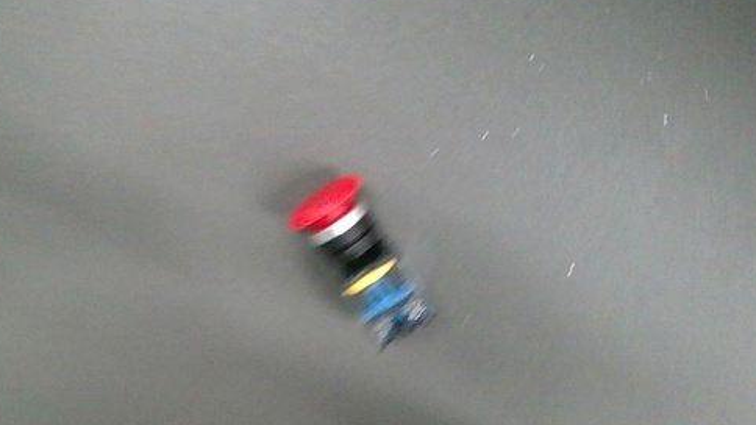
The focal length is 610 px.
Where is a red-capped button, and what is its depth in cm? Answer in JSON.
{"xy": [335, 199], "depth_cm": 27.1}
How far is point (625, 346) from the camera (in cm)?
31.9
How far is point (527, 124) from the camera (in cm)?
28.3
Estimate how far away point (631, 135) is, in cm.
28.3
